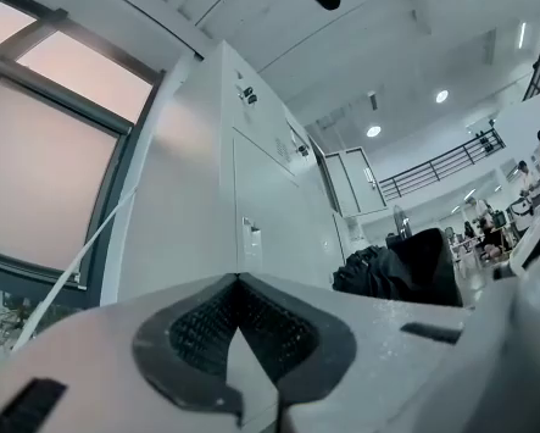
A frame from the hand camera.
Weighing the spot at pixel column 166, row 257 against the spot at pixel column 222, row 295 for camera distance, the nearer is the spot at pixel column 222, row 295.
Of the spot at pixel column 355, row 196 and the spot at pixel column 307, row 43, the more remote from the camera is the spot at pixel column 307, row 43.
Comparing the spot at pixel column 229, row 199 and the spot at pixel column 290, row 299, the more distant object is the spot at pixel column 229, row 199.
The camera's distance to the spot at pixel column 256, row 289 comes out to 0.10 metres.
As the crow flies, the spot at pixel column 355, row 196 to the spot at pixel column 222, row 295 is 1.05 metres.
